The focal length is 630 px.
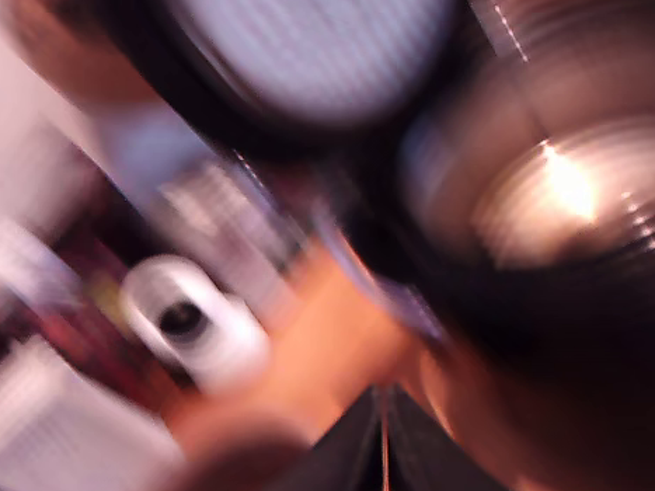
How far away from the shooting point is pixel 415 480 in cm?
9.2

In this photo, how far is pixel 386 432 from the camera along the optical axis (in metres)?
0.112

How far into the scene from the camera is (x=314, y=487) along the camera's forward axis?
0.089 metres

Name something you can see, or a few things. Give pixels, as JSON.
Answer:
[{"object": "raised lid", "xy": [303, 7]}]

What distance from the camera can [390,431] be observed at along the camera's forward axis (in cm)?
11.1

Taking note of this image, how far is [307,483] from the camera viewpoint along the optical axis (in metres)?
0.091

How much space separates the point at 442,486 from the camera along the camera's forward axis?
0.088 metres
